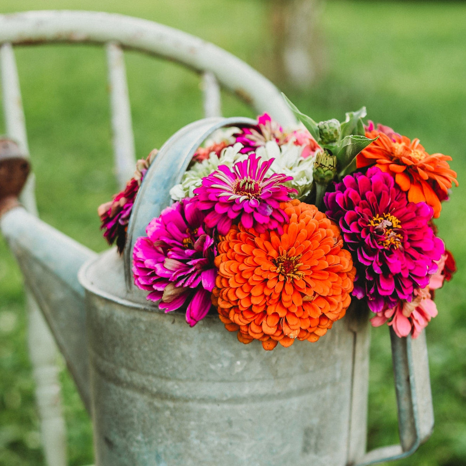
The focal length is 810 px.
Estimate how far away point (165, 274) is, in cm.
55.7
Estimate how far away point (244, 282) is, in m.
0.544
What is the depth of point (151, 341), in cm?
60.8
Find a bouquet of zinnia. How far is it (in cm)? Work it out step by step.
Location: (297, 228)
Opposite edges: (110, 242), (440, 212)
Size in pixels = sqrt((440 - 110)**2 + (242 - 212)**2) = 331 px
Real size ~ 23.1 cm
Distance = focal length * real size / size in pixels = 810 * 23.1 / 331 = 56.5 cm
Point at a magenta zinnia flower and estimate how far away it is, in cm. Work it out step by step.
Location: (384, 238)
Opposite edges: (357, 174), (410, 299)
Size in pixels = sqrt((410 - 357)**2 + (299 - 174)**2) = 136 px
Real size ~ 9.5 cm
Distance = focal length * real size / size in pixels = 810 * 9.5 / 136 = 56.6 cm
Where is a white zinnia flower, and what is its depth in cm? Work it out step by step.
Location: (289, 165)
Opposite edges: (267, 142), (310, 185)
Size in pixels = sqrt((310 - 267)**2 + (185 - 142)**2) = 61 px
Real size ~ 4.5 cm
Distance = focal length * real size / size in pixels = 810 * 4.5 / 61 = 59.8 cm
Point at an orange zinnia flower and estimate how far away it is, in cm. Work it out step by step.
Location: (283, 279)
Opposite edges: (223, 322), (340, 238)
Size in pixels = sqrt((340 - 223)**2 + (322 - 238)**2) = 144 px
Real size ~ 9.8 cm
Distance = focal length * real size / size in pixels = 810 * 9.8 / 144 = 55.1 cm
